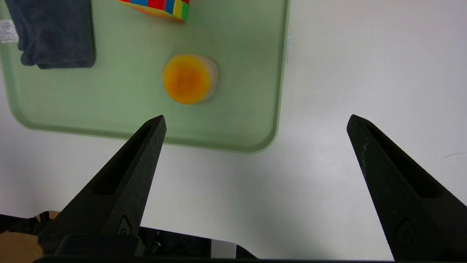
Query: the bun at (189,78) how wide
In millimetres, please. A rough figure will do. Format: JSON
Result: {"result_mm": 63}
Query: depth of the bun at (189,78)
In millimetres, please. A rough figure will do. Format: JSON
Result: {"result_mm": 251}
